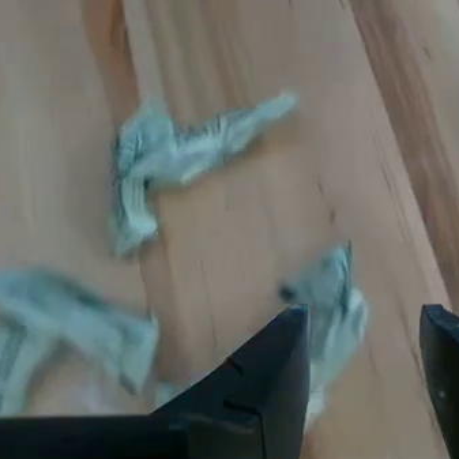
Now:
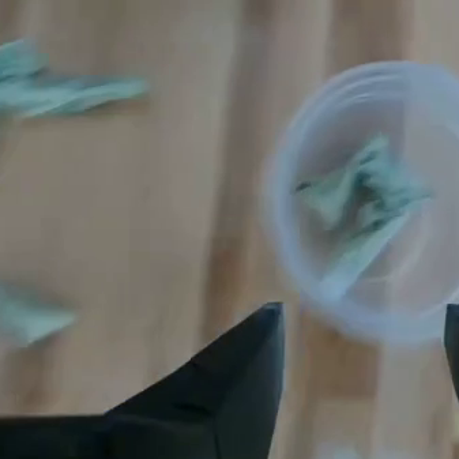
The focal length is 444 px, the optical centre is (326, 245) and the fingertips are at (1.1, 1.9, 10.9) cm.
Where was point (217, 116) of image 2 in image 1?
[375, 101]
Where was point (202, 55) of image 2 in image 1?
[331, 46]
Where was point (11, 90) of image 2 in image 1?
[161, 155]
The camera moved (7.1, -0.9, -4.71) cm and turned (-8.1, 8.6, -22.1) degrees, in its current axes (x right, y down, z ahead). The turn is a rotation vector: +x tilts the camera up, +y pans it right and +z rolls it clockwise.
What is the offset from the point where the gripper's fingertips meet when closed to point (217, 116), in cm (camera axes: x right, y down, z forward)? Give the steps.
Same point in image 1: (375, 101)
Lens distortion: small
Corrected for the turn = (375, 101) rotated by (8.1, -8.6, 22.1) degrees = (375, 50)
Parallax in x = 375 - 217 = 158 px
Pixels from centre = 375 - 326 = 49 px
Depth = (focal length * move right - pixels from centre * move ahead) / parallax = (444 * 7.1 - 49 * (-4.71)) / 158 = (3152.4 - (-230.79)) / 158 = 3383.19 / 158 = 21.4 cm
Right of the camera = (x - centre x) * depth / focal length = (217 - 326) * 21.4 / 444 = -5.3 cm
Down from the camera = (y - centre y) * depth / focal length = (116 - 245) * 21.4 / 444 = -6.2 cm
From the fingertips = (right, down, depth) - fingertips = (-5.3, -6.2, 21.4) - (1.1, 1.9, 10.9) = (-6.4, -8.1, 10.5) cm
Is that point where the fingertips would close? no
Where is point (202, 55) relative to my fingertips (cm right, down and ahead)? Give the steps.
Same point in image 1: (331, 46)
Lens distortion: small
Corrected for the turn = (331, 46) rotated by (8.1, -8.6, 22.1) degrees = (356, -28)
Parallax in x = 356 - 202 = 154 px
Pixels from centre = 356 - 326 = 30 px
Depth = (focal length * move right - pixels from centre * move ahead) / parallax = (444 * 7.1 - 30 * (-4.71)) / 154 = (3152.4 - (-141.3)) / 154 = 3293.7 / 154 = 21.4 cm
Right of the camera = (x - centre x) * depth / focal length = (202 - 326) * 21.4 / 444 = -6.0 cm
Down from the camera = (y - centre y) * depth / focal length = (55 - 245) * 21.4 / 444 = -9.2 cm
From the fingertips = (right, down, depth) - fingertips = (-6.0, -9.2, 21.4) - (1.1, 1.9, 10.9) = (-7.1, -11.1, 10.5) cm
Is that point where the fingertips would close? no
